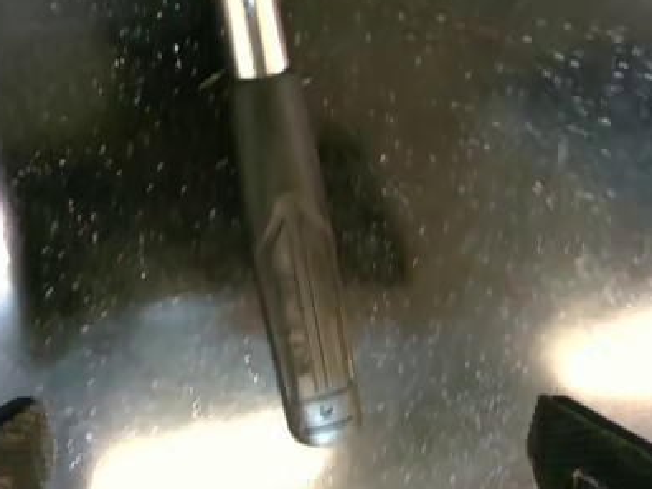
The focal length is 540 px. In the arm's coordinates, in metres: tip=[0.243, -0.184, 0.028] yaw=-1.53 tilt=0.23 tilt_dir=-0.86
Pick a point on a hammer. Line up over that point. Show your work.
Hammer: at (292, 301)
Where the gripper would land: (274, 339)
Error right in the picture ≈ 0.001 m
Error up in the picture ≈ 0.018 m
Picture right, in the arm's axes = (cos(yaw), sin(yaw)) = (cos(-1.53), sin(-1.53)) = (0.041, -0.999)
Picture up, in the arm's axes = (-sin(yaw), cos(yaw)) = (0.999, 0.041)
Move = error right × picture right + error up × picture up = 0.001 × (0.041, -0.999) + 0.018 × (0.999, 0.041) = (0.018, 0.000) m
Target = tip + move = (0.243, -0.184) + (0.018, 0.000) = (0.261, -0.184) m
Distance to move = √(0.018² + 0.000²) = 0.018 m
Lined up to begin with (within 0.02 m)? 0.018 < 0.02, so yes
